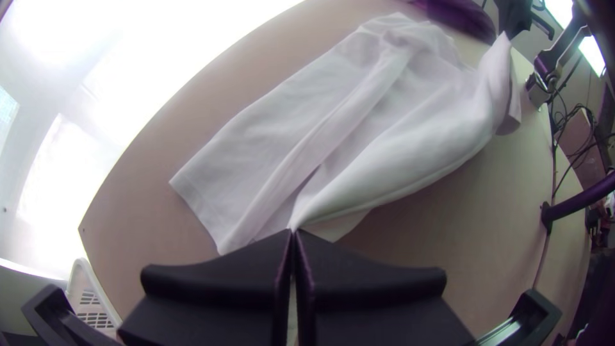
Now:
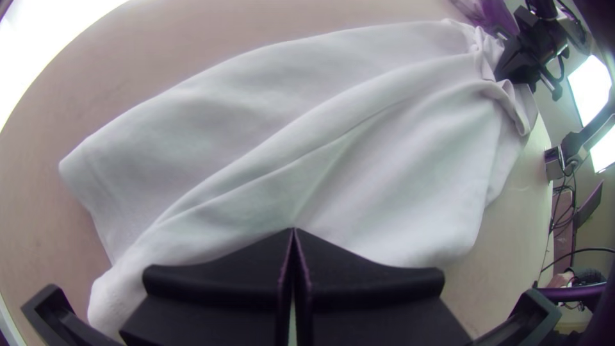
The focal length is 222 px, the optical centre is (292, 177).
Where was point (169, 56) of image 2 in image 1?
[211, 129]
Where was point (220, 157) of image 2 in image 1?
[243, 164]
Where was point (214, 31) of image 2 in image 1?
[228, 111]
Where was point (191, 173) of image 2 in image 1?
[233, 173]
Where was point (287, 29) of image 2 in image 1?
[261, 98]
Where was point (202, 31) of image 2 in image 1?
[222, 113]
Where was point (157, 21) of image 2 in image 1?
[197, 112]
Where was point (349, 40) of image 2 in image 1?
[292, 91]
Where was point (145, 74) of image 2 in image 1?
[203, 140]
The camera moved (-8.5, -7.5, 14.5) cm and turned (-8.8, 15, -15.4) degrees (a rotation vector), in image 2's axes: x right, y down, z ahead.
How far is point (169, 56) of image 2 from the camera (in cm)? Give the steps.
Match in image 1: (211, 129)
Lens distortion: too large to triangulate
Depth by eye ~ 12.4 cm
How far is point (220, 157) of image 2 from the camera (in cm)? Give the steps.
Match in image 1: (243, 164)
Lens distortion: small
With the camera's turn undone = (243, 164) rotated by (8.8, -15, 15.4) degrees = (186, 104)
Shift in y = 104 - 157 = -53 px
Pixels from centre = 104 - 177 = -73 px
Depth = (focal length * move down - pixels from centre * move ahead) / shift = (222 * (-7.5) - (-73) * 14.5) / (-53) = (-1665 - (-1058.5)) / (-53) = -606.5 / (-53) = 11.4 cm
